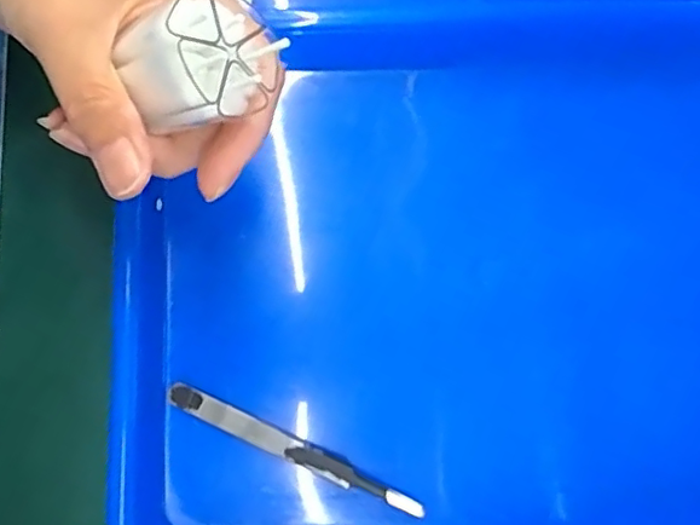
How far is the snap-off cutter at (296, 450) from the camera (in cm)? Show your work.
Opposite edges: (167, 391), (424, 510)
Actual span across the line of sight ~ 12.3 cm
Span in the image = sqrt((424 - 167)**2 + (510 - 391)**2) = 283 px
Focal length ~ 670 px
Distance = focal length * actual span / span in the image = 670 * 12.3 / 283 = 29.1 cm
